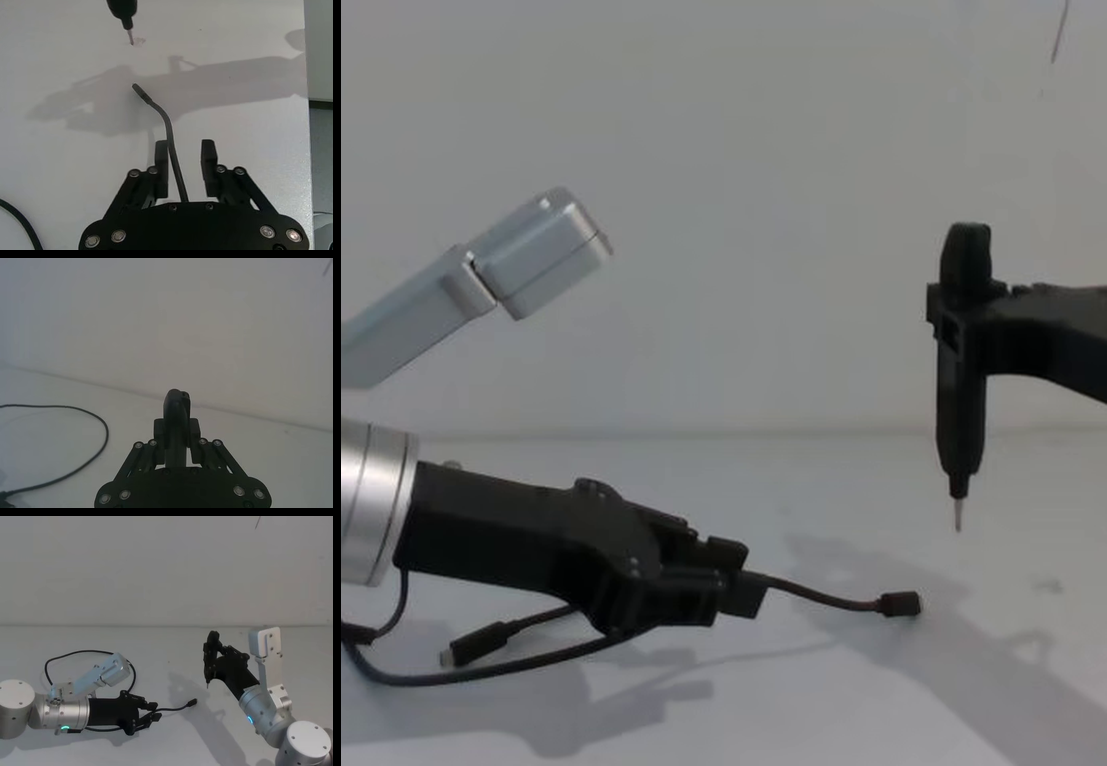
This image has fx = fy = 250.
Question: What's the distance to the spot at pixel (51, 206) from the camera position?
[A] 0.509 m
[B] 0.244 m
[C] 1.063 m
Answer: B

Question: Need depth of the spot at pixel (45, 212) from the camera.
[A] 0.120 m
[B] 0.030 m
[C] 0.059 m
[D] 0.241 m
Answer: D

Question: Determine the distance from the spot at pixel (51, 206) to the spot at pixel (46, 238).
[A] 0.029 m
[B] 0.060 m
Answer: A

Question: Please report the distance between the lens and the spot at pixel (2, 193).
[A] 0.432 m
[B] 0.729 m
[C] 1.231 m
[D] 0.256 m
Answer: D

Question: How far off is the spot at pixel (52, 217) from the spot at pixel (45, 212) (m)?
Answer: 0.011 m.

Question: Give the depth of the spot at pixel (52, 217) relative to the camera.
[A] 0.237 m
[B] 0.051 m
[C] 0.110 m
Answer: A

